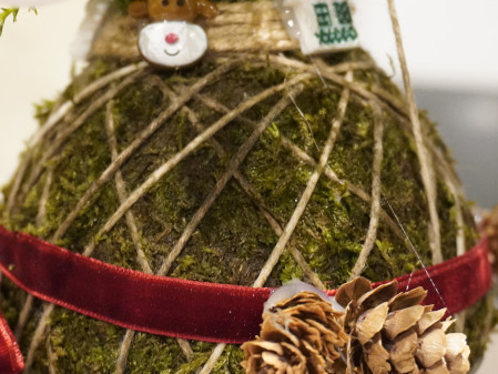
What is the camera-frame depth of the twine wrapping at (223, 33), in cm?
32.2
